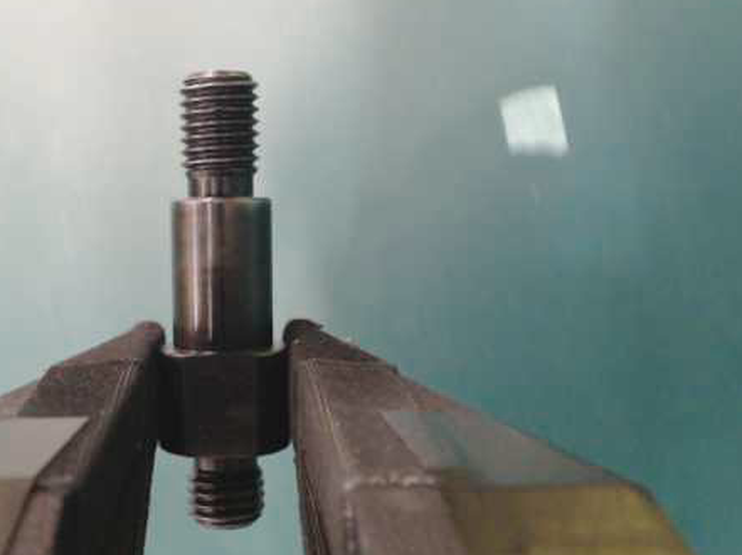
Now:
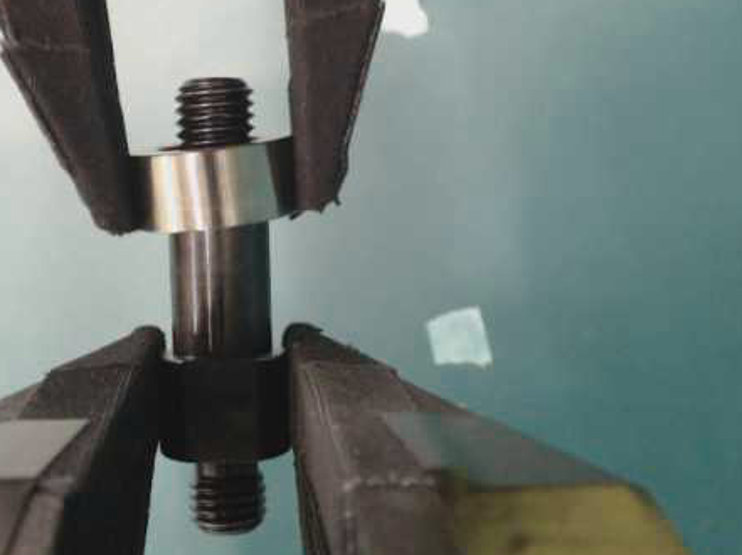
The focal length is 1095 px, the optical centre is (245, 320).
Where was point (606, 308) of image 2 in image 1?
[689, 96]
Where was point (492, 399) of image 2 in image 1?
[564, 186]
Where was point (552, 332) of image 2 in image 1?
[631, 119]
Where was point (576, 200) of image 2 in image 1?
out of view
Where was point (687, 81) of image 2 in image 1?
out of view
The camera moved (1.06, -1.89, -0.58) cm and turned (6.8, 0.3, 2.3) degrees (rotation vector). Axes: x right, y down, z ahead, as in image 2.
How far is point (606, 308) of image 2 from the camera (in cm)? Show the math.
Same point in image 1: (689, 96)
Lens distortion: small
Without the rotation = (689, 96) rotated by (-6.8, -0.3, -2.3) degrees = (668, 212)
Parallax in y = 212 - 308 = -96 px
Pixels from centre = 212 - 320 = -108 px
Depth = (focal length * move down - pixels from centre * move ahead) / parallax = (1095 * (-1.89) - (-108) * (-0.58)) / (-96) = (-2069.55 - 62.64) / (-96) = -2132.19 / (-96) = 22.2 cm
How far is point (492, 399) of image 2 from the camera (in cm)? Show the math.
Same point in image 1: (564, 186)
Lens distortion: small
Without the rotation = (564, 186) rotated by (-6.8, -0.3, -2.3) degrees = (552, 304)
Parallax in y = 304 - 399 = -95 px
Pixels from centre = 304 - 320 = -16 px
Depth = (focal length * move down - pixels from centre * move ahead) / parallax = (1095 * (-1.89) - (-16) * (-0.58)) / (-95) = (-2069.55 - 9.28) / (-95) = -2078.83 / (-95) = 21.9 cm
